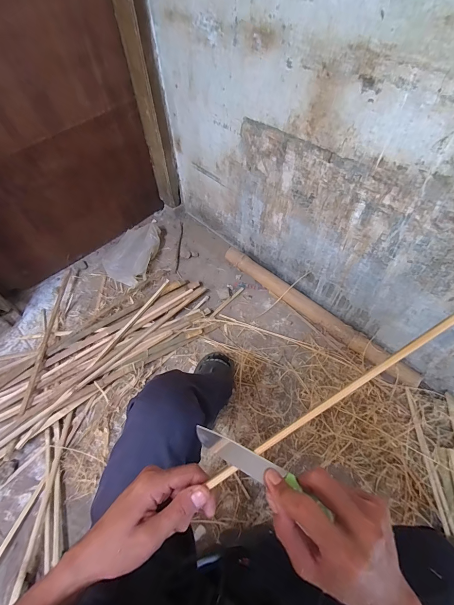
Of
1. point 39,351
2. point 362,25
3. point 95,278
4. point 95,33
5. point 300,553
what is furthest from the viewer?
point 95,278

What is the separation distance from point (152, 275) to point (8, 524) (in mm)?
942

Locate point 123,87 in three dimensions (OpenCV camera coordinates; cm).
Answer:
(-38.2, -79.6, 110.6)

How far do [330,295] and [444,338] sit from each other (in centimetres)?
37.6

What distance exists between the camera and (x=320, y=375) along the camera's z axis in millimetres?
1024

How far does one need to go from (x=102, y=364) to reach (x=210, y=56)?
1038 mm

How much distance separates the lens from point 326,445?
0.921 m

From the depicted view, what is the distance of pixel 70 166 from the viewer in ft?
3.644

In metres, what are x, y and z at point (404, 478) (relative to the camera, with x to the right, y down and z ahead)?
(0.514, 0.513, 0.868)

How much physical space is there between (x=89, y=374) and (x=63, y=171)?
0.748 meters

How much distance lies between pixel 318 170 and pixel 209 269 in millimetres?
649

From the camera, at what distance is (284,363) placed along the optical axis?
1068 mm

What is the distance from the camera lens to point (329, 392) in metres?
0.990

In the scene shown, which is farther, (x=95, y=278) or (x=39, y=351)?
(x=95, y=278)

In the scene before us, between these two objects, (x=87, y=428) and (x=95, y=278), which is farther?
(x=95, y=278)

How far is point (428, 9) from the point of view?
0.493 meters

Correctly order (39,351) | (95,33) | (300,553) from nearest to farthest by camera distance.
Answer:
(300,553)
(95,33)
(39,351)

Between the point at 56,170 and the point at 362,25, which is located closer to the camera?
the point at 362,25

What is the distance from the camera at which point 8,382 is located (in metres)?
1.091

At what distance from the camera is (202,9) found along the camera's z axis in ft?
2.619

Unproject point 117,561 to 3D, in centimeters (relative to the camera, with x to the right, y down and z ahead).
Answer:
(-10.2, 24.1, 27.8)

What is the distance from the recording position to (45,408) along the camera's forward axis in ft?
3.259

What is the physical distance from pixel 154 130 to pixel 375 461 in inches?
55.47
